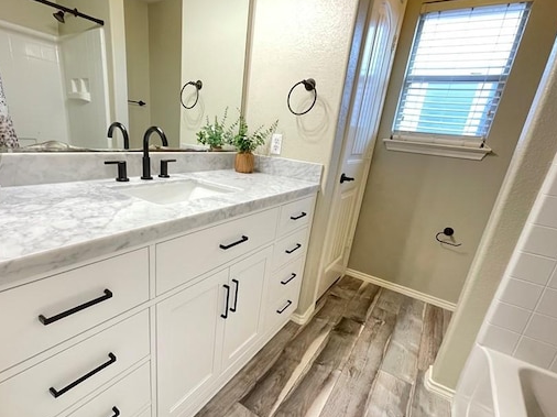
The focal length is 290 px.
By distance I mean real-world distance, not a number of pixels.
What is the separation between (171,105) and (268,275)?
100 cm

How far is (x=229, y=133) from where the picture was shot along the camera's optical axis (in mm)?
1816

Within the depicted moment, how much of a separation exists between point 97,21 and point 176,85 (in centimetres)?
46

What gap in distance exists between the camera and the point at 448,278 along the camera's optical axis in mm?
2245

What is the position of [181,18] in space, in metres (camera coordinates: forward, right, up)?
(1.45, -0.50, 0.94)

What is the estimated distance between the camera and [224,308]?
1.11 m

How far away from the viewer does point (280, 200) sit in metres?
1.30

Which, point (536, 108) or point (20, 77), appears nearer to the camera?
point (20, 77)

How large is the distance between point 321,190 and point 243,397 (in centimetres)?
113

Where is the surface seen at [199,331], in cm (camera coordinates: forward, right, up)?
(100, -29, -46)

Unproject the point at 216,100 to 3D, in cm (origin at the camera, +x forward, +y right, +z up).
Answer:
(174, -39, 64)

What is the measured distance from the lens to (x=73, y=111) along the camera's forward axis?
3.33ft

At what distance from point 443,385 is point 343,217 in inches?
45.3

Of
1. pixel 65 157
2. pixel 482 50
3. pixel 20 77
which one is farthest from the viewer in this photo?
pixel 482 50

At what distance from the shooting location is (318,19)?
153cm

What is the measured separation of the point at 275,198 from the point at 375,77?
1197 millimetres

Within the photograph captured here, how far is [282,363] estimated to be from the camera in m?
1.49

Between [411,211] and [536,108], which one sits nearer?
[536,108]

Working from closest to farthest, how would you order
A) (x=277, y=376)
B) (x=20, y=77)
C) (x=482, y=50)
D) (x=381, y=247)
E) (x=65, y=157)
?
1. (x=20, y=77)
2. (x=65, y=157)
3. (x=277, y=376)
4. (x=482, y=50)
5. (x=381, y=247)

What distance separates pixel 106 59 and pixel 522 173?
66.2 inches

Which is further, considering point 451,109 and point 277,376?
point 451,109

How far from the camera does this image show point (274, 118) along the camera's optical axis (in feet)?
5.73

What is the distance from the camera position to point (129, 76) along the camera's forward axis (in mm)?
1240
